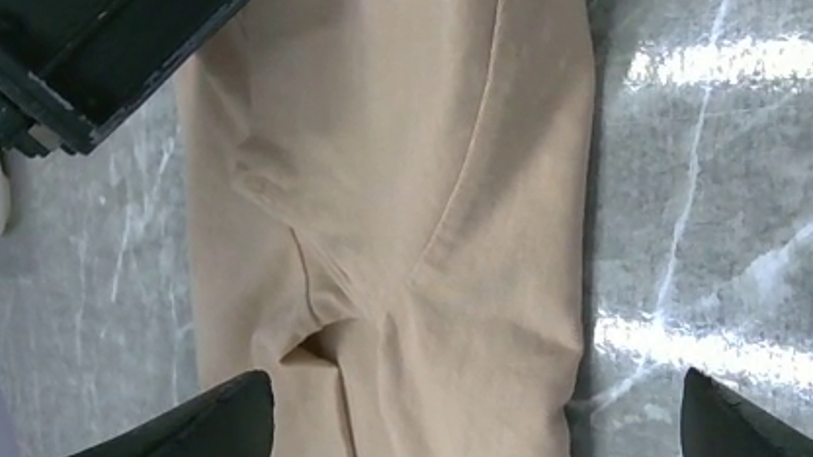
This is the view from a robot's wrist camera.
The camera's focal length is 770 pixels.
what's the forward distance to the tan cloth at column 387, row 118 from the fingertips along the gripper's pointing direction
approximately 4.6 inches
